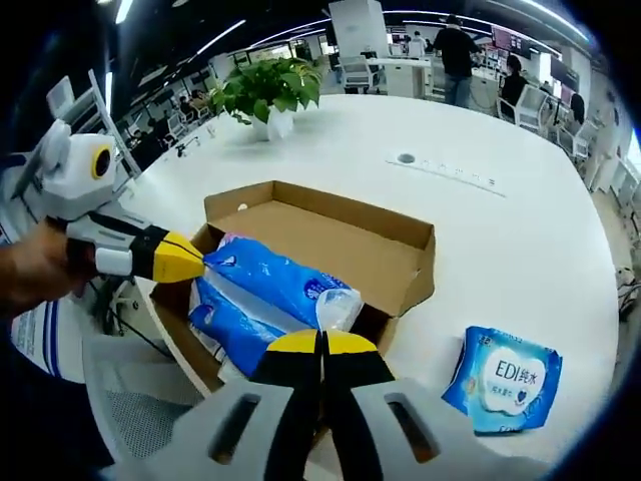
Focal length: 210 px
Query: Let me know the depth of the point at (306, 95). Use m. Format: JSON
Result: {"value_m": 0.547}
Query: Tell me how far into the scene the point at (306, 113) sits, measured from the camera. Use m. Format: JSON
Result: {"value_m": 0.797}
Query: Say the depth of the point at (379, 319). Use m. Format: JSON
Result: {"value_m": 0.174}
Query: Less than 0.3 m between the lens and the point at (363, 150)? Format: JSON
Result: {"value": false}
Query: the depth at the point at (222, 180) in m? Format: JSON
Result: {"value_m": 0.567}
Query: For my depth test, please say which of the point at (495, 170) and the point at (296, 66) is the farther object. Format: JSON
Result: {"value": "point at (296, 66)"}
